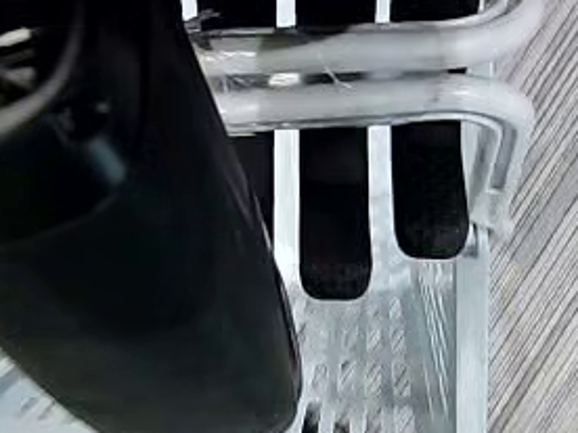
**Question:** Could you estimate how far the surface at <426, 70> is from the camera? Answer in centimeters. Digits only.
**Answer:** 10.3

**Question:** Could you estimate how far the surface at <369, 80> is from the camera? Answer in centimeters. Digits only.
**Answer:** 10.4

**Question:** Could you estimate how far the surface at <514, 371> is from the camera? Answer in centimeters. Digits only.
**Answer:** 61.3

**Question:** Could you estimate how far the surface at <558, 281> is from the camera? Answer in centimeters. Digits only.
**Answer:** 61.4

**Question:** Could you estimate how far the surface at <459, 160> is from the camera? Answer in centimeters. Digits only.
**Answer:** 11.7

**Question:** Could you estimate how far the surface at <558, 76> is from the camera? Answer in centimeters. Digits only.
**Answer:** 62.2

